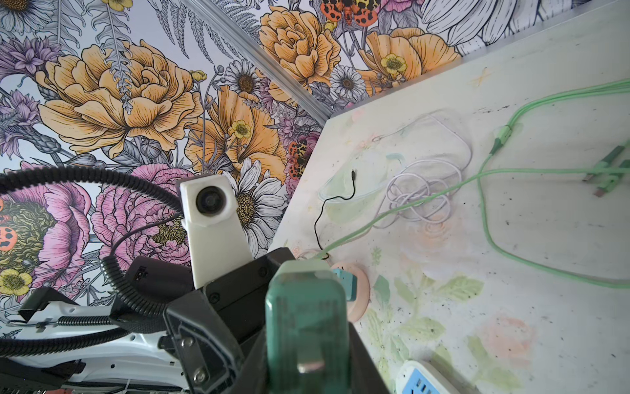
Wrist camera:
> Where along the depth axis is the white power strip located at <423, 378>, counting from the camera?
0.253 meters
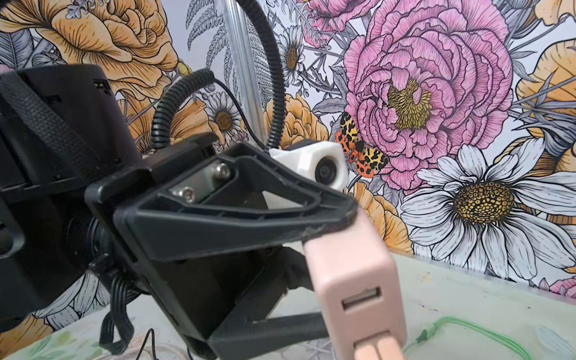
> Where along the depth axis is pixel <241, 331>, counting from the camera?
0.137 meters
